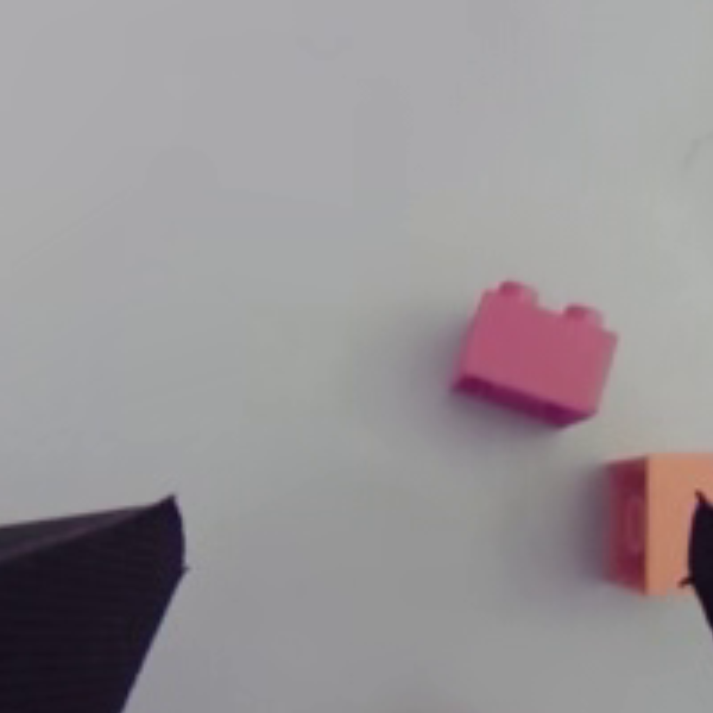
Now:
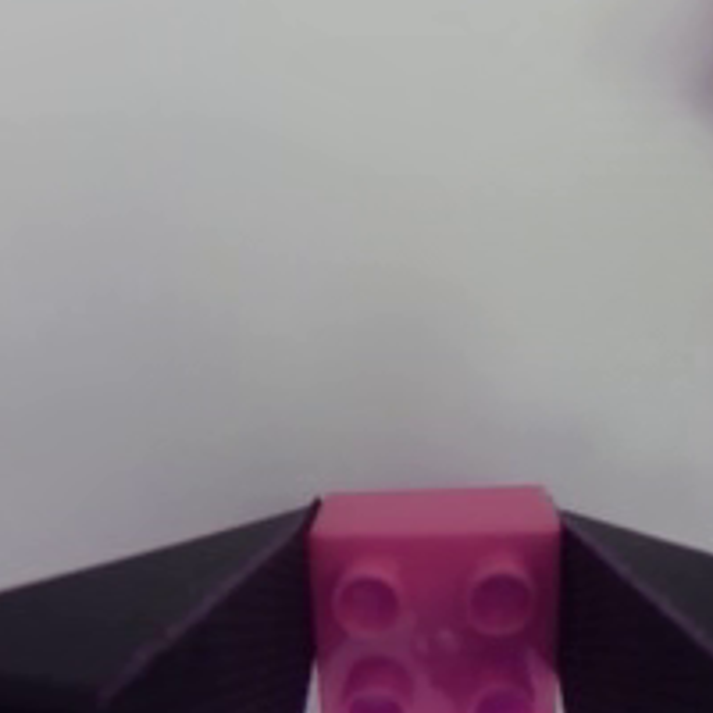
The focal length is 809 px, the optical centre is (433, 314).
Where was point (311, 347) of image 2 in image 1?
[211, 646]
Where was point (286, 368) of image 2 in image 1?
[199, 661]
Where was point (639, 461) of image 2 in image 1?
[440, 678]
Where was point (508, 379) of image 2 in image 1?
[339, 644]
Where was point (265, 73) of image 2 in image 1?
[141, 472]
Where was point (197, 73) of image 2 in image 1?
[97, 477]
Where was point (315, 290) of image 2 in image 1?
[205, 610]
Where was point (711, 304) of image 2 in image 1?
[467, 568]
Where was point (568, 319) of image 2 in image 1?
[370, 599]
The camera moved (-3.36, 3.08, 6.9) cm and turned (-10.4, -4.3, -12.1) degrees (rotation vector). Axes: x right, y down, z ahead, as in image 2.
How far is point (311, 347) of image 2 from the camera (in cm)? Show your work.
Same point in image 1: (211, 646)
Lens distortion: too large to triangulate
Depth by eye ≈ 13.0 cm
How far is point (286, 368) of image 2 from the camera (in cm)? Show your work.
Same point in image 1: (199, 661)
Lens distortion: too large to triangulate
Depth by eye ≈ 13.0 cm
